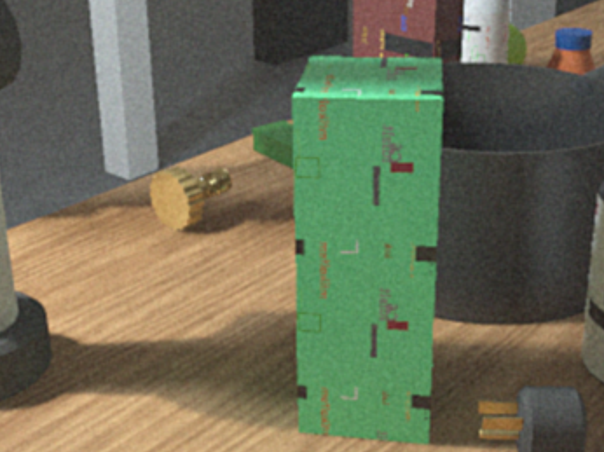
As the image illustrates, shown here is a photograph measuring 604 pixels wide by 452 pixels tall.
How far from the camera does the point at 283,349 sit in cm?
56.7

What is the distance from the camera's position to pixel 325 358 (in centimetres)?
47.4

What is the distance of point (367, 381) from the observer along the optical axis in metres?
0.476

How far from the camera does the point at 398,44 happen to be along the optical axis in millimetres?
775

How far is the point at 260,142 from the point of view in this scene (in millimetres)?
860

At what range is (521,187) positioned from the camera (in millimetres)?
549

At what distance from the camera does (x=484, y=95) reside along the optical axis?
72.5cm
